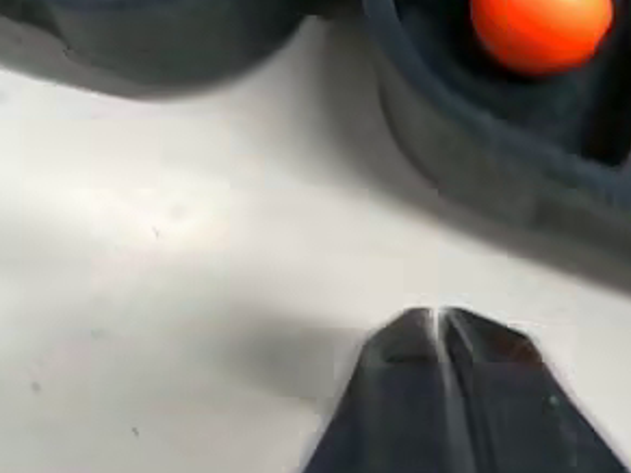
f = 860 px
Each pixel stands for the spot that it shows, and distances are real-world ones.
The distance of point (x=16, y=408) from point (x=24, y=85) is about 4.9 cm.
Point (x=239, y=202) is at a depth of 12.4 cm.
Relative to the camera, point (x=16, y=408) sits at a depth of 11.5 cm.
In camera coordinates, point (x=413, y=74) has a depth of 10.9 cm.
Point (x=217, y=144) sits 12.8 cm from the camera.
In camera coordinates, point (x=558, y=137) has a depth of 11.7 cm.
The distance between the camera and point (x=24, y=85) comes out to 13.3 cm.
